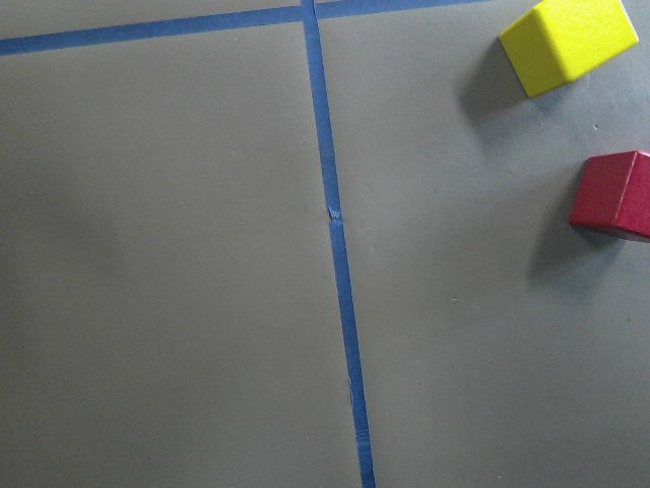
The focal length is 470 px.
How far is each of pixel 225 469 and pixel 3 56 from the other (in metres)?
0.31

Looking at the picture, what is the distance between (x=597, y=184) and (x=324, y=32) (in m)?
0.20

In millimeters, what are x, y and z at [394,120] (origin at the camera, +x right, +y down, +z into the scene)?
(46, -85, 317)

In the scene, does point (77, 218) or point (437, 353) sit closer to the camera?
point (77, 218)

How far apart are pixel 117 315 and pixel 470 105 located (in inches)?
10.90

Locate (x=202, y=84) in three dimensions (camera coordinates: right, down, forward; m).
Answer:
(-0.080, -0.105, 0.306)

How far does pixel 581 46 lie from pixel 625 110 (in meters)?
0.08

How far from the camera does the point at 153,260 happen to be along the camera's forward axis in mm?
315

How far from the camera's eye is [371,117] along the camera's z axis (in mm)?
316

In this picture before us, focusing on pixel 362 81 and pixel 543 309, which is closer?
pixel 362 81

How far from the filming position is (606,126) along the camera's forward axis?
0.33 meters

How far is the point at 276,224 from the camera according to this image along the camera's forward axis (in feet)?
1.04

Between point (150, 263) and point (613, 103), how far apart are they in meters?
0.34

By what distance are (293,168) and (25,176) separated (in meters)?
0.17

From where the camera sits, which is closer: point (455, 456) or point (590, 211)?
point (590, 211)

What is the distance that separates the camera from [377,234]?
32.4 centimetres

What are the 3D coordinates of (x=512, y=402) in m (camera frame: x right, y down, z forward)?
(0.136, 0.113, 0.343)

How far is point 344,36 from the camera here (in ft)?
1.02

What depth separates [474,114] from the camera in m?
0.32

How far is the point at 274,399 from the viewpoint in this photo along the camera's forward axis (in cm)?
33.0

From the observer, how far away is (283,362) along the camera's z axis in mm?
328
